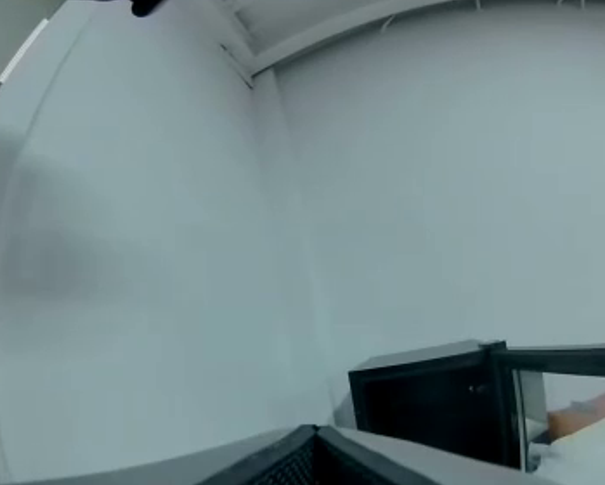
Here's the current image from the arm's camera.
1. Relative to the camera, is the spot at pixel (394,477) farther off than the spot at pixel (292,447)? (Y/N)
N
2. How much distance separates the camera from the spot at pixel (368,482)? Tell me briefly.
About 6 cm.
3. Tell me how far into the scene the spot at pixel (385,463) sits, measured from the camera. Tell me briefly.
About 6 cm.
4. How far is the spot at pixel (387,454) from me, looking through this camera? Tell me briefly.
Maybe 6 cm.
